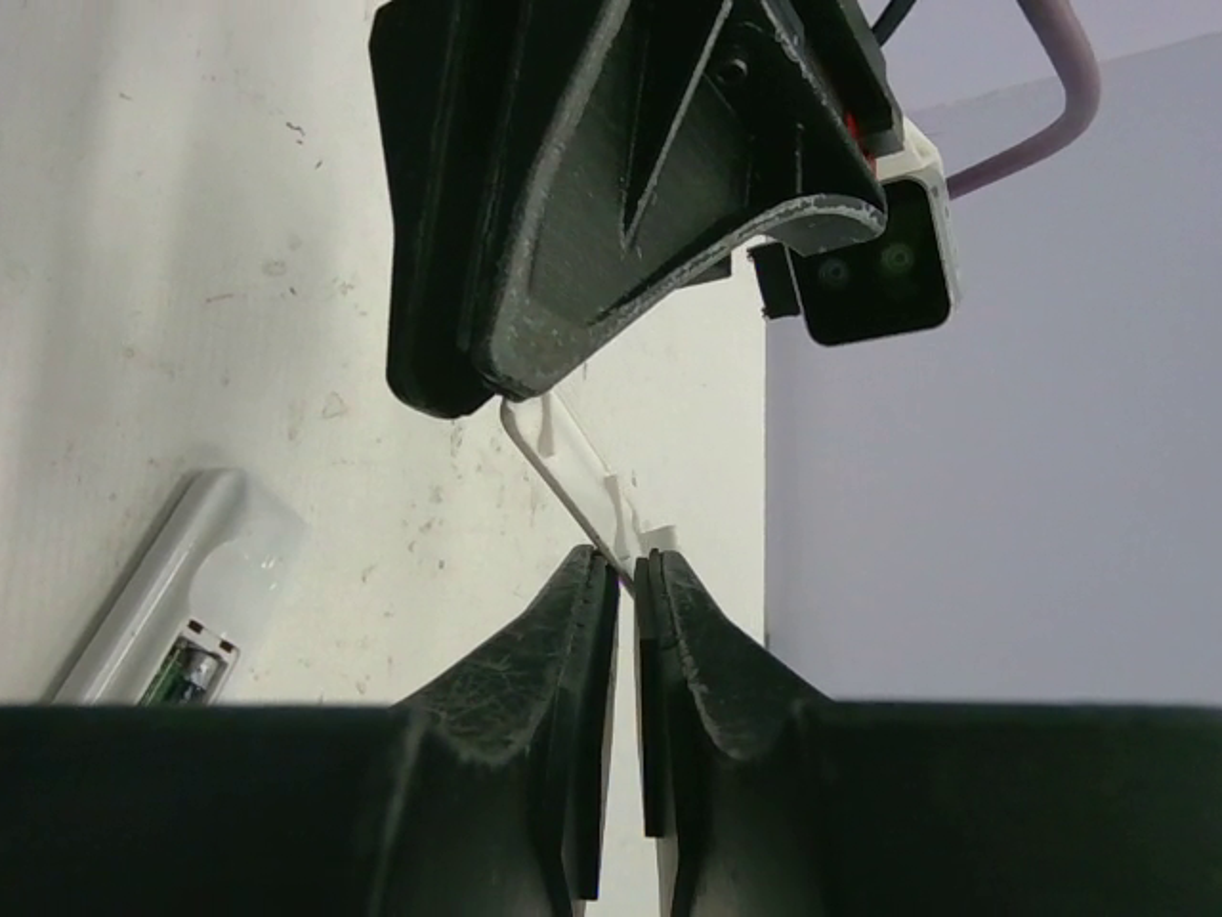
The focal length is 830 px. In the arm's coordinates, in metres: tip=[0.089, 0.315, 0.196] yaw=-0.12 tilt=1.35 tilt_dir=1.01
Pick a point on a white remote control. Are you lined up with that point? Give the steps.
White remote control: at (170, 574)
Where the gripper would land if lowered straight down: (30, 584)
Gap right in the picture ≈ 0.033 m
Gap up in the picture ≈ 0.005 m
Picture right, in the arm's axes = (cos(yaw), sin(yaw)) = (cos(-0.12), sin(-0.12)) = (0.993, -0.120)
Picture up, in the arm's axes = (-sin(yaw), cos(yaw)) = (0.120, 0.993)
Move = gap right · picture right + gap up · picture up = 0.033 · (0.993, -0.120) + 0.005 · (0.120, 0.993) = (0.033, 0.001) m
New position = tip + move = (0.089, 0.315) + (0.033, 0.001) = (0.122, 0.316) m
Length of the move = √(0.033² + 0.001²) = 0.033 m
Lined up (within 0.02 m)? 0.033 ≥ 0.02, so no
